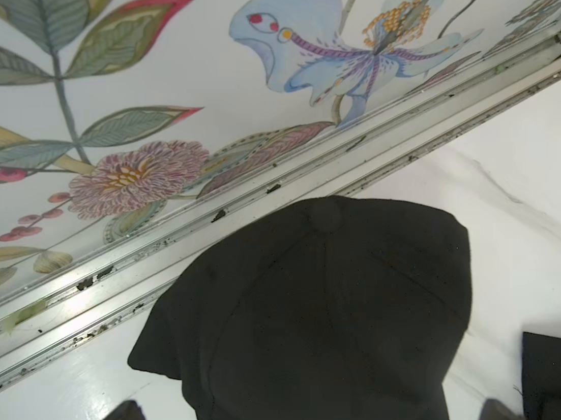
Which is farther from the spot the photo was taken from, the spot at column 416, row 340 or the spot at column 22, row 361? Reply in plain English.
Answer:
The spot at column 22, row 361 is deeper.
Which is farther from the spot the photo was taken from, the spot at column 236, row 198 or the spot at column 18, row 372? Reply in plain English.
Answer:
The spot at column 236, row 198 is deeper.
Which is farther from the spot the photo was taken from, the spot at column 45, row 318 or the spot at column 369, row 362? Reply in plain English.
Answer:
The spot at column 45, row 318 is deeper.
